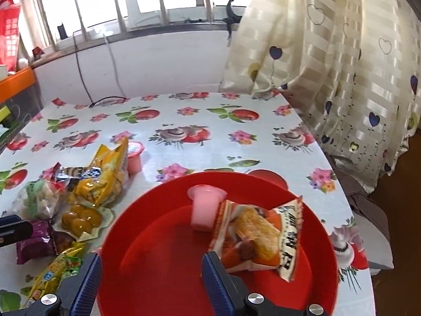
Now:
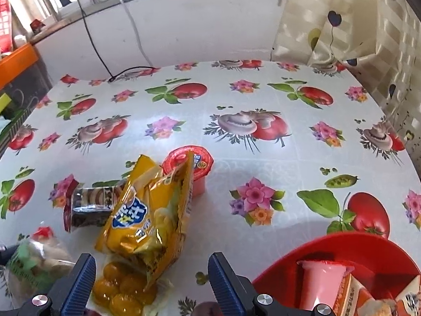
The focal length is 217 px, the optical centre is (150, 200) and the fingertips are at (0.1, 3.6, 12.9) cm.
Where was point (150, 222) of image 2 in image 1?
[101, 175]
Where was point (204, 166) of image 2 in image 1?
[138, 150]
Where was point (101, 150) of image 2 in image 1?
[78, 151]
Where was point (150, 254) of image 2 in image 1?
[98, 190]
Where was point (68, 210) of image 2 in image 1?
[53, 179]
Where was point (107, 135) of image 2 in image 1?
[84, 142]
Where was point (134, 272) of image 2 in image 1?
[89, 207]
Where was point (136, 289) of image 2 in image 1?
[89, 216]
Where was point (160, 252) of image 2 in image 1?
[103, 188]
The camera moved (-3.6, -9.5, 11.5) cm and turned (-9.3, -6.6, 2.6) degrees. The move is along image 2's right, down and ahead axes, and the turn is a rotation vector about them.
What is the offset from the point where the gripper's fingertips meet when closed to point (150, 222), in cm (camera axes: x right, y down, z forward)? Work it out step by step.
Same point in image 1: (101, 175)
Lens distortion: small
Without the rotation = (101, 175) rotated by (9.3, 6.6, -2.6) degrees = (124, 141)
Disparity in y = 141 - 222 = -81 px
Pixels from centre = 141 - 200 = -59 px
Depth = (focal length × move down - pixels from centre × move ahead) / disparity = (217 × (-9.5) - (-59) × 11.5) / (-81) = (-2061.5 - (-678.5)) / (-81) = -1383 / (-81) = 17.1 cm
Right of the camera = (x - centre x) × depth / focal length = (150 - 150) × 17.1 / 217 = 0.0 cm
Down from the camera = (y - centre y) × depth / focal length = (222 - 200) × 17.1 / 217 = 1.7 cm
From the fingertips = (right, down, depth) - fingertips = (0.0, 1.7, 17.1) - (0.1, 3.6, 12.9) = (-0.1, -1.9, 4.2) cm
Between the fingers? no
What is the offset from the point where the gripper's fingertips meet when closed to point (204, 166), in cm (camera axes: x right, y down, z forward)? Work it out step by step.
Same point in image 1: (138, 150)
Lens distortion: small
Without the rotation = (138, 150) rotated by (9.3, 6.6, -2.6) degrees = (160, 111)
Disparity in y = 111 - 166 = -55 px
Pixels from centre = 111 - 200 = -89 px
Depth = (focal length × move down - pixels from centre × move ahead) / disparity = (217 × (-9.5) - (-89) × 11.5) / (-55) = (-2061.5 - (-1023.5)) / (-55) = -1038 / (-55) = 18.9 cm
Right of the camera = (x - centre x) × depth / focal length = (204 - 150) × 18.9 / 217 = 4.7 cm
Down from the camera = (y - centre y) × depth / focal length = (166 - 200) × 18.9 / 217 = -3.0 cm
From the fingertips = (right, down, depth) - fingertips = (4.7, -3.0, 18.9) - (0.1, 3.6, 12.9) = (4.6, -6.6, 6.0) cm
Between the fingers? no
